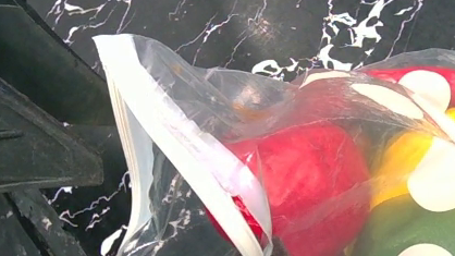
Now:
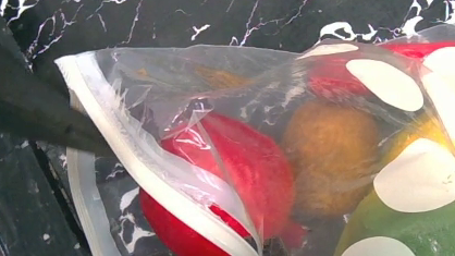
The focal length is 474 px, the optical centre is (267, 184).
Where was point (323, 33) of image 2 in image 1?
[255, 71]
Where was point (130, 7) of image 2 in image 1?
hidden
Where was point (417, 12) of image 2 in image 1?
[328, 41]
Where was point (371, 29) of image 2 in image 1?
[293, 62]
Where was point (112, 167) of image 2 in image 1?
[90, 218]
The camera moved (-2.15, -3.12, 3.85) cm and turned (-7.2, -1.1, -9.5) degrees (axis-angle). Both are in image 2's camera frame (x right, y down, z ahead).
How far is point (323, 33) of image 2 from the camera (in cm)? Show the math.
Match in image 1: (255, 71)
Lens distortion: small
Corrected for the turn = (255, 71) rotated by (7.2, 1.1, 9.5) degrees = (288, 6)
Shift in x = 288 − 323 = -35 px
Pixels from centre = 288 − 267 = 21 px
Depth = (focal length × move right − pixels from centre × move ahead) / shift = (474 × (-2.15) − 21 × 3.85) / (-35) = (-1019.1 − 80.85) / (-35) = -1099.95 / (-35) = 31.4 cm
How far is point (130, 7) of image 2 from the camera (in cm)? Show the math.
Match in image 1: hidden, so can't triangulate
Estimated depth ≈ 35.2 cm
